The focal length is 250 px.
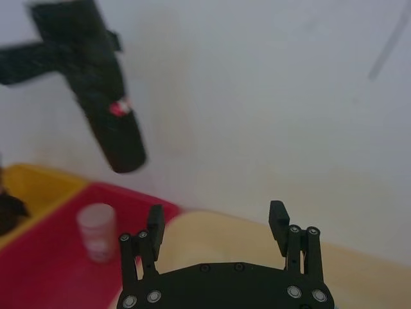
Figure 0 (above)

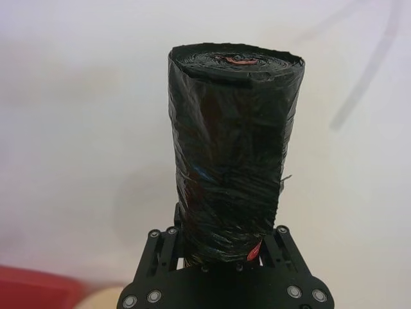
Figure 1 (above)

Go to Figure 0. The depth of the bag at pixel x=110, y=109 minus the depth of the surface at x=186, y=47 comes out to -8 cm.
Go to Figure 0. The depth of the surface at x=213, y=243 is 40 cm.
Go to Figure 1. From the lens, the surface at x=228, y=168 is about 9 cm away.
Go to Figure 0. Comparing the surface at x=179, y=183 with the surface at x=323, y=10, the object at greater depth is the surface at x=179, y=183.
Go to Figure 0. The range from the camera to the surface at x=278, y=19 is 26 cm.
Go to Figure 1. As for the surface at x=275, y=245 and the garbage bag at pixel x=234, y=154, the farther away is the surface at x=275, y=245.
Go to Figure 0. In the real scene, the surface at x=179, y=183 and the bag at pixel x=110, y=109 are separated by 21 cm, point to point.
